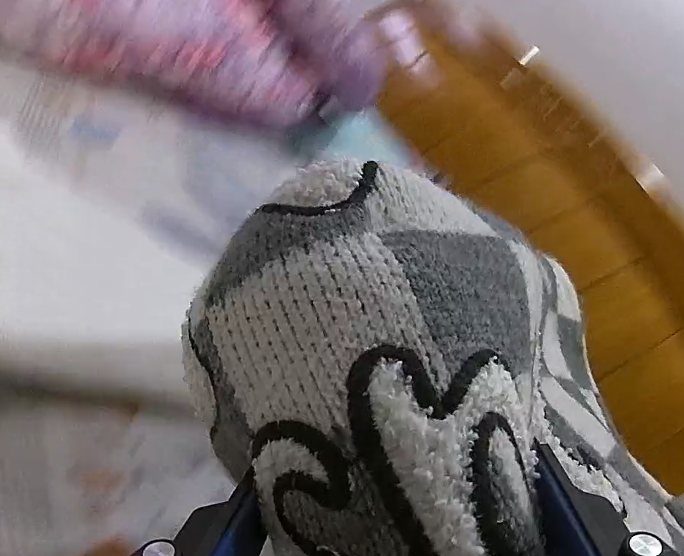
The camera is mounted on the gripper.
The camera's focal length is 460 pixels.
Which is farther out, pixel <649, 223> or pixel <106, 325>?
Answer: pixel <649, 223>
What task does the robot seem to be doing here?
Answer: It seems to be picking up or moving a soft grey and white cloth item.
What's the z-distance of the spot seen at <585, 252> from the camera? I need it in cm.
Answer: 85.6
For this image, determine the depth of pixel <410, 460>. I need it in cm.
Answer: 8.2
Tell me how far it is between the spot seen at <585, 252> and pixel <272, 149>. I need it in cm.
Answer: 65.3
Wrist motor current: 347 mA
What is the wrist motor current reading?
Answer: 347 mA
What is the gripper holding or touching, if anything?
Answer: A grey and white knitted cloth item
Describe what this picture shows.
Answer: A gripper at the bottom of the view has a bunched grey and white knitted fabric item with black outlines, with a blurry pinkish-purple fabric, a pale surface and a brown wooden surface behind it.
